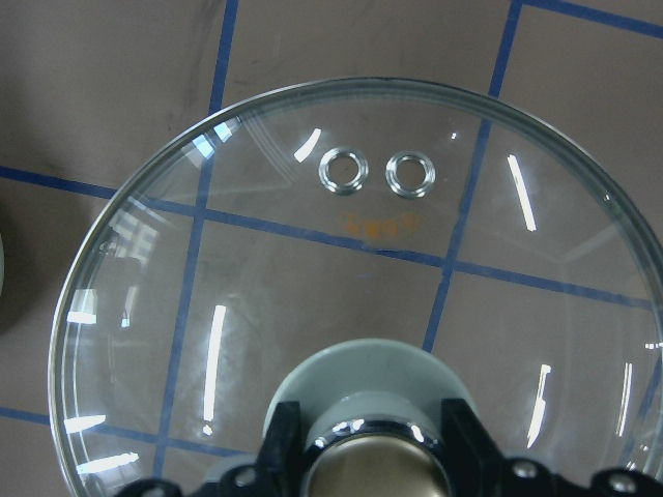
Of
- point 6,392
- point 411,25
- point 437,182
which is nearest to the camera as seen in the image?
point 437,182

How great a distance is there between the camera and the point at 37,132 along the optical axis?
1.381 feet

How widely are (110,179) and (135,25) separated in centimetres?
13.4

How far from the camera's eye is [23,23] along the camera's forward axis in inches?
15.88

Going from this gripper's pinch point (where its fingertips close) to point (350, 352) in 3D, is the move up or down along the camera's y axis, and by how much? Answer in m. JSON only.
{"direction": "up", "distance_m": 0.027}

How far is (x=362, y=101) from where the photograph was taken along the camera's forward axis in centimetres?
15.0

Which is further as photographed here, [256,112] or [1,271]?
[1,271]

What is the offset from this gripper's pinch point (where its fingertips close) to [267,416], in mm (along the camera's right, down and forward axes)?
(-35, -1, 5)

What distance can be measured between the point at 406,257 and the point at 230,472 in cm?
29.9

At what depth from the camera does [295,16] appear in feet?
1.335

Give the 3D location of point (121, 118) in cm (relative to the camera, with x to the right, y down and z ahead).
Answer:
(-19.0, -11.2, 42.0)

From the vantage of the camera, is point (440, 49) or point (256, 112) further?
point (440, 49)

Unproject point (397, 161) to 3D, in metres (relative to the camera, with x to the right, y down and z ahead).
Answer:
(0.026, -0.037, 0.210)

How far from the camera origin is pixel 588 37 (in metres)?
0.415

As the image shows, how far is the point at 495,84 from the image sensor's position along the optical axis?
421mm

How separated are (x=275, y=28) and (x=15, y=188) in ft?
0.900

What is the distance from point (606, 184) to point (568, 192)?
12 millimetres

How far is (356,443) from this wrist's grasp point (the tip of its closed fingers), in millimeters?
36

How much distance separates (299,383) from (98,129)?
0.368m

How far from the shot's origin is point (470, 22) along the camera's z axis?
41.1 centimetres

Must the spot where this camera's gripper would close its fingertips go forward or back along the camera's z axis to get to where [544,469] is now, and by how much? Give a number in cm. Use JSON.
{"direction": "back", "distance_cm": 5.0}

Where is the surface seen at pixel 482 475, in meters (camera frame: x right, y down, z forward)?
(0.035, 0.056, 0.116)

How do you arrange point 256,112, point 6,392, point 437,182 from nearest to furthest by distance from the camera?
point 256,112 → point 437,182 → point 6,392

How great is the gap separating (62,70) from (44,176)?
0.309 feet

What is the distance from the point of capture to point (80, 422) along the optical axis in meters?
0.166

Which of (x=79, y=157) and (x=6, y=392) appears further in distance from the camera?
(x=6, y=392)

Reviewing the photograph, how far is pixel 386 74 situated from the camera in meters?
0.418
